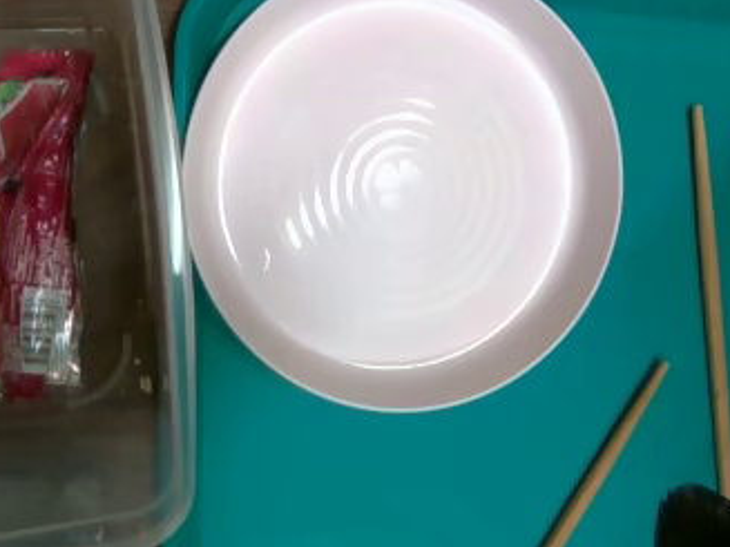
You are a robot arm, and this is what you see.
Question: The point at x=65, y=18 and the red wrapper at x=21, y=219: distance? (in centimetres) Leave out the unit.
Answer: 8.2

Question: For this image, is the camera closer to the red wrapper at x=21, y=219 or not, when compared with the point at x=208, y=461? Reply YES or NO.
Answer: YES

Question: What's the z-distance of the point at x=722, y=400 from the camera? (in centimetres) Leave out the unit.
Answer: 36.7

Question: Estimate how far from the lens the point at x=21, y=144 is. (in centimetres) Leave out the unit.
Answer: 26.1

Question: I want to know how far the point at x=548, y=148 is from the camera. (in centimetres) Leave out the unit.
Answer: 32.6

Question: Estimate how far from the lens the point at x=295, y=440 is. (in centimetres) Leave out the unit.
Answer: 31.6

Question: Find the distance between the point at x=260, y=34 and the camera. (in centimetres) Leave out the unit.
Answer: 28.2

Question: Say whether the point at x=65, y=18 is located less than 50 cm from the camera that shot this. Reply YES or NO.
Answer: YES

